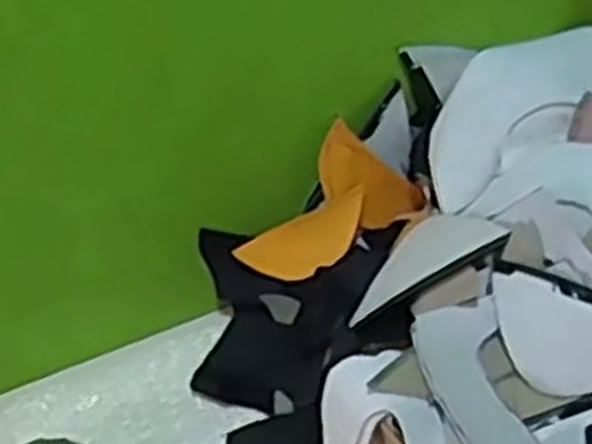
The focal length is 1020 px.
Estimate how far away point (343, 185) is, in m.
0.72
